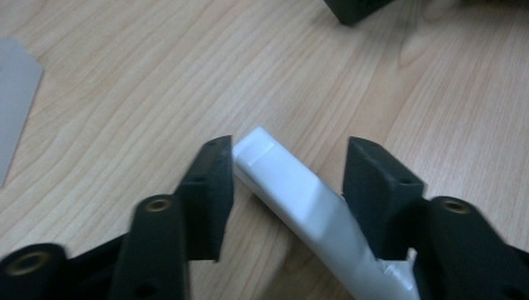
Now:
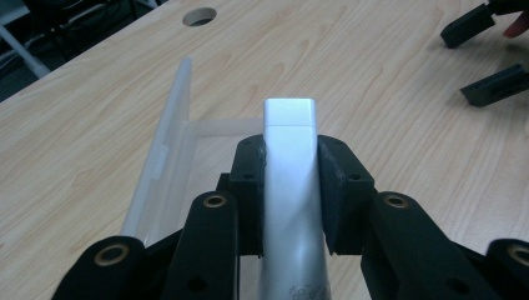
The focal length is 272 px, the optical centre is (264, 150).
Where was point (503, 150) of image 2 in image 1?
[370, 84]
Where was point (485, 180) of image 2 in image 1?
[340, 127]
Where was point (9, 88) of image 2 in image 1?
out of view
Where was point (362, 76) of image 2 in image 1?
out of view
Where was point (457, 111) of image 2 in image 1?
[323, 33]
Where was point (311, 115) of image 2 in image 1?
moved
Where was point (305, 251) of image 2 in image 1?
moved
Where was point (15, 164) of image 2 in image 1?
out of view
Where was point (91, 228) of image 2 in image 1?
out of view
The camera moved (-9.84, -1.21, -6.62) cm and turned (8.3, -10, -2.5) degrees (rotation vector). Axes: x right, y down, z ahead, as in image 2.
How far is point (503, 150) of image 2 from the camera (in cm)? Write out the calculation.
Same point in image 1: (370, 84)
Lens distortion: small
Corrected for the turn = (370, 84) rotated by (-8.3, 10, 2.5) degrees = (428, 127)
Disparity in x = 428 - 503 = -75 px
Pixels from centre = 428 - 264 = 164 px
Depth = (focal length * move right - pixels from centre * move ahead) / disparity = (272 * (-9.84) - 164 * (-6.62)) / (-75) = (-2676.48 - (-1085.68)) / (-75) = -1590.8 / (-75) = 21.2 cm
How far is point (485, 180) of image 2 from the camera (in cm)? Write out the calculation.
Same point in image 1: (340, 127)
Lens distortion: small
Corrected for the turn = (340, 127) rotated by (-8.3, 10, 2.5) degrees = (394, 171)
Disparity in x = 394 - 485 = -91 px
Pixels from centre = 394 - 264 = 130 px
Depth = (focal length * move right - pixels from centre * move ahead) / disparity = (272 * (-9.84) - 130 * (-6.62)) / (-91) = (-2676.48 - (-860.6)) / (-91) = -1815.88 / (-91) = 20.0 cm
